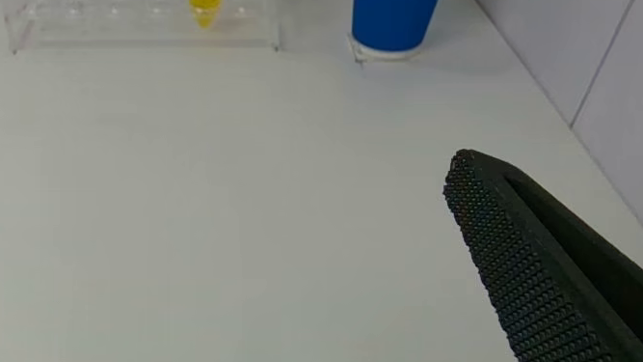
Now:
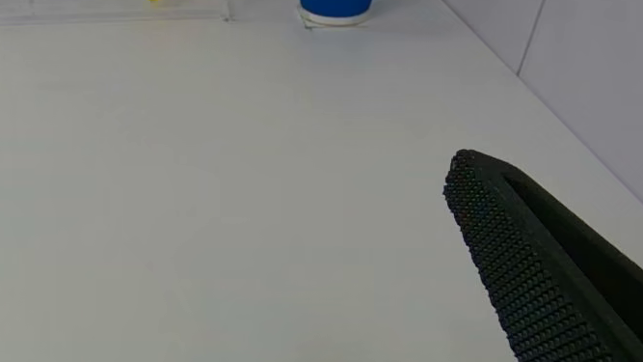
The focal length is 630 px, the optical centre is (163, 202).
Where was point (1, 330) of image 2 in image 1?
out of view
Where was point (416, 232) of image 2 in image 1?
[457, 307]
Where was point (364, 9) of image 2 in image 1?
[418, 43]
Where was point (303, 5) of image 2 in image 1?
[354, 36]
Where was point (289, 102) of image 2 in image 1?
[337, 150]
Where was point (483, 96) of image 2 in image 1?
[534, 150]
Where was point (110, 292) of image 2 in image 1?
[158, 358]
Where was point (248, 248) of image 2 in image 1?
[291, 317]
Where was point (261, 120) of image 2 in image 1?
[308, 170]
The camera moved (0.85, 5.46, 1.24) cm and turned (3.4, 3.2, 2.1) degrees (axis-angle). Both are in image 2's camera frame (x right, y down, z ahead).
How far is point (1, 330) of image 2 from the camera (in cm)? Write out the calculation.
Match in image 1: out of view, so can't triangulate
Estimated depth ~ 28.1 cm
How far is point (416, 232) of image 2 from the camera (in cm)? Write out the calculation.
Match in image 1: (457, 307)
Lens distortion: small
Without the rotation = (457, 307) rotated by (-3.4, -3.2, -2.1) degrees = (422, 333)
Shift in y = 333 - 232 = 101 px
Pixels from centre = 333 - 202 = 131 px
Depth = (focal length * move down - pixels from centre * move ahead) / shift = (630 * 5.46 - 131 * 1.24) / 101 = (3439.8 - 162.44) / 101 = 3277.36 / 101 = 32.4 cm
